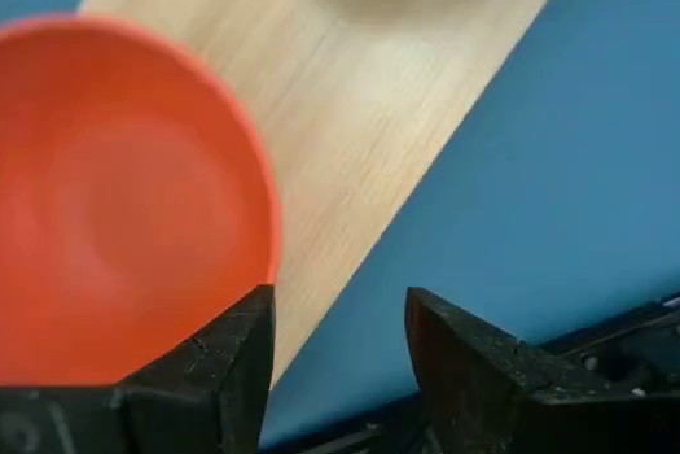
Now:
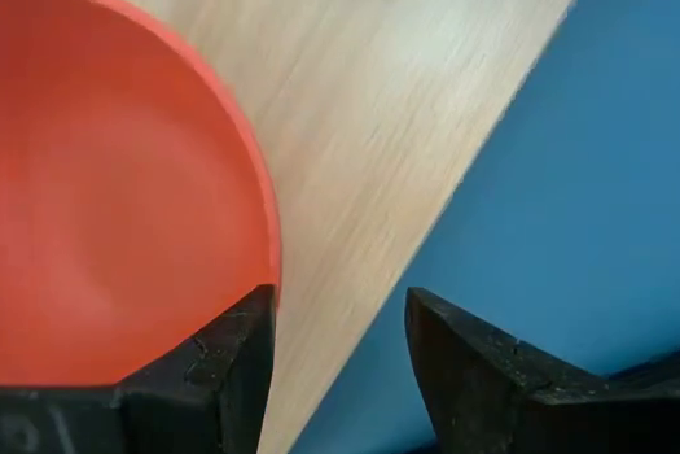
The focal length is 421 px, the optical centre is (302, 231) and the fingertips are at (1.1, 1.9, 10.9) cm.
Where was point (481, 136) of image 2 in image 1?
[425, 166]
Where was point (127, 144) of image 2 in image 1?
[141, 147]
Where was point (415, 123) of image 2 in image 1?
[375, 150]
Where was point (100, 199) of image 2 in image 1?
[111, 191]
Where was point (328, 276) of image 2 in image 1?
[300, 265]
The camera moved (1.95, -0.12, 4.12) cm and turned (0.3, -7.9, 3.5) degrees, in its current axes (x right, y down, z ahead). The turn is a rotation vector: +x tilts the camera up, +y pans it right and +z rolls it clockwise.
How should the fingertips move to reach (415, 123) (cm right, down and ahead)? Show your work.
Match in image 1: (375, 150)
Lens distortion: small
With the camera's turn undone = (375, 150) rotated by (-0.3, 7.9, -3.5) degrees = (431, 143)
Disparity in y = 143 − 123 = 20 px
Pixels from centre = 143 − 231 = -88 px
Depth = (focal length × move down − pixels from centre × move ahead) / disparity = (421 × (-0.12) − (-88) × 4.12) / 20 = (-50.52 − (-362.56)) / 20 = 312.04 / 20 = 15.6 cm
Right of the camera = (x − centre x) × depth / focal length = (415 − 302) × 15.6 / 421 = 4.2 cm
Down from the camera = (y − centre y) × depth / focal length = (123 − 231) × 15.6 / 421 = -4.0 cm
From the fingertips = (right, down, depth) − fingertips = (4.2, -4.0, 15.6) − (1.1, 1.9, 10.9) = (3.1, -5.9, 4.7) cm
Is that point where the fingertips would close? no
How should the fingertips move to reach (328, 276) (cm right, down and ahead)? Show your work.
Match in image 1: (300, 265)
Lens distortion: small
With the camera's turn undone = (300, 265) rotated by (-0.3, 7.9, -3.5) degrees = (361, 266)
Disparity in x = 361 − 328 = 33 px
Pixels from centre = 361 − 302 = 59 px
Depth = (focal length × move right − pixels from centre × move ahead) / disparity = (421 × 1.95 − 59 × 4.12) / 33 = (820.95 − 243.08) / 33 = 577.87 / 33 = 17.5 cm
Right of the camera = (x − centre x) × depth / focal length = (328 − 302) × 17.5 / 421 = 1.1 cm
Down from the camera = (y − centre y) × depth / focal length = (276 − 231) × 17.5 / 421 = 1.9 cm
From the fingertips = (right, down, depth) − fingertips = (1.1, 1.9, 17.5) − (1.1, 1.9, 10.9) = (0.0, 0.0, 6.6) cm
Is that point where the fingertips would close? no
